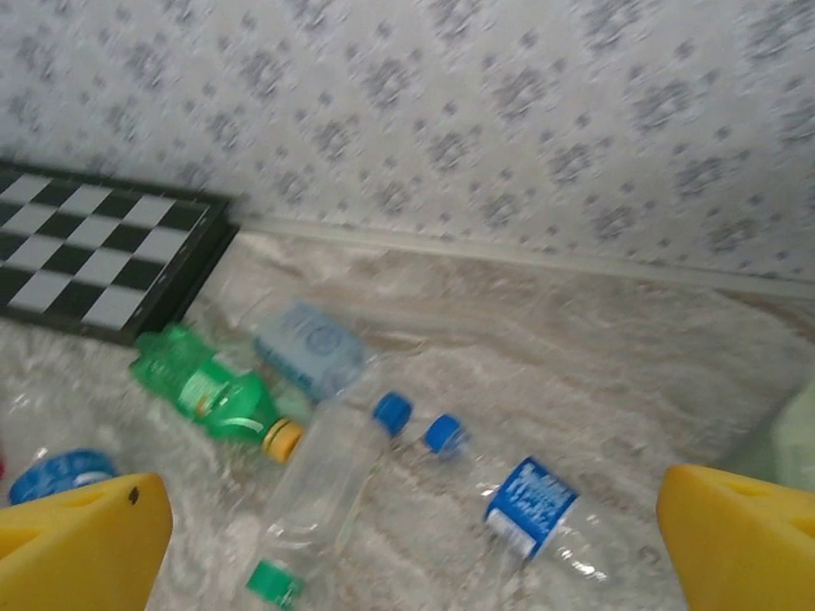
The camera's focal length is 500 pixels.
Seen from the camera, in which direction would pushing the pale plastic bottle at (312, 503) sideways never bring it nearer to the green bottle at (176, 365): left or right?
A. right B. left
A
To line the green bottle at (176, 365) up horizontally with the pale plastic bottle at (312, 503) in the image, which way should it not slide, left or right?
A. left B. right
A
